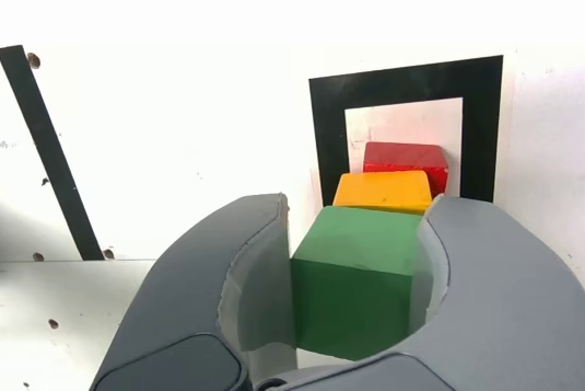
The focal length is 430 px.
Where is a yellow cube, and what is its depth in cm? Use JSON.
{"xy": [401, 192], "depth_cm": 17.8}
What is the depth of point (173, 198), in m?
0.283
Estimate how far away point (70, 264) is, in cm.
32.9
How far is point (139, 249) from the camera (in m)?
0.308
